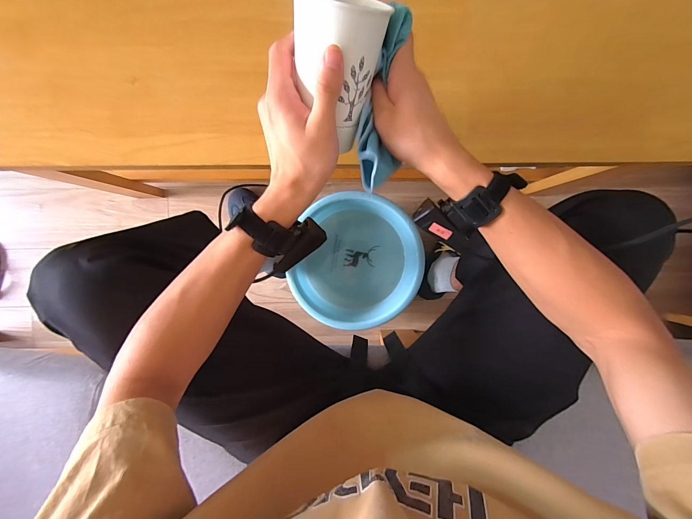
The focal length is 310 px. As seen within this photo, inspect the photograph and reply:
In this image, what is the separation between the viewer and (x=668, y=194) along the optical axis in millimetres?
827

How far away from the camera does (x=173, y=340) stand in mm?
302

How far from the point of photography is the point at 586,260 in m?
0.282

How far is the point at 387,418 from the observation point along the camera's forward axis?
342mm

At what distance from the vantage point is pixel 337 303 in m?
0.898

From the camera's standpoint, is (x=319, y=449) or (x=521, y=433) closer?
(x=319, y=449)

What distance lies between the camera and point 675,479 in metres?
0.189

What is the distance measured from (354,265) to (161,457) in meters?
0.670

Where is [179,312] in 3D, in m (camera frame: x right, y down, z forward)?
(-0.158, 0.050, 0.302)

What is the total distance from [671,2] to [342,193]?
0.594m

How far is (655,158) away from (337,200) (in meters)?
0.567

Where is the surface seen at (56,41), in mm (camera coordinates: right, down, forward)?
(-394, -297, 434)

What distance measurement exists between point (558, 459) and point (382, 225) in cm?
60.5

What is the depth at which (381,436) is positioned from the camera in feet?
1.057

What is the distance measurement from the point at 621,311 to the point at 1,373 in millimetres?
937

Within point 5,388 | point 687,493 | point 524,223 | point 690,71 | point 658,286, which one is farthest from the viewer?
point 658,286

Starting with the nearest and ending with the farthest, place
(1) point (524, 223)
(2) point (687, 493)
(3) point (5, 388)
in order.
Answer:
(2) point (687, 493) < (1) point (524, 223) < (3) point (5, 388)

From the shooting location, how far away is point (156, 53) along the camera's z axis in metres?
0.440

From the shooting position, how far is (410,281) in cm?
76.9

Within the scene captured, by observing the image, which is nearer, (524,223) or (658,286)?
(524,223)

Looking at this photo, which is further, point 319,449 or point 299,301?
point 299,301

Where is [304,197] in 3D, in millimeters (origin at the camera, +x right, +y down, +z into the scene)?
(-40, -63, 313)

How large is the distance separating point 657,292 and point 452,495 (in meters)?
1.033
